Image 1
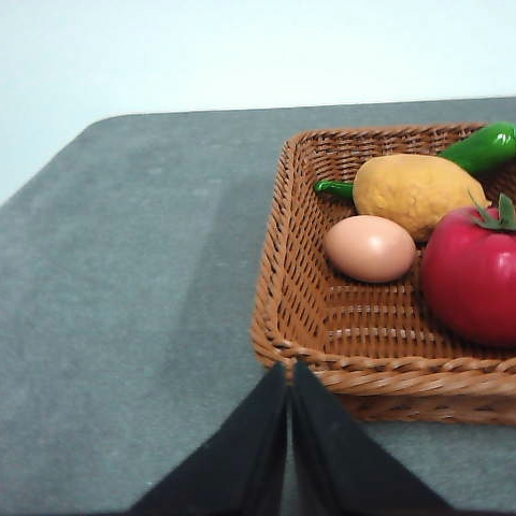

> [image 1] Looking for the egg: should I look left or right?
right
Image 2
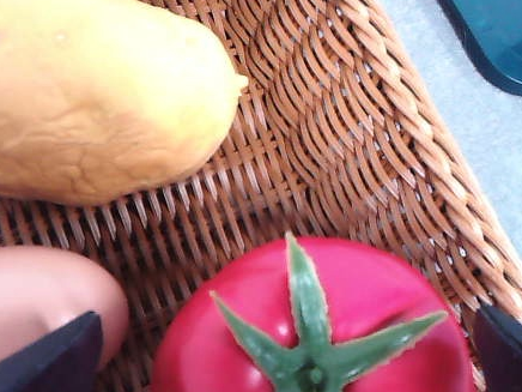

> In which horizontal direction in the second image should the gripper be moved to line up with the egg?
left
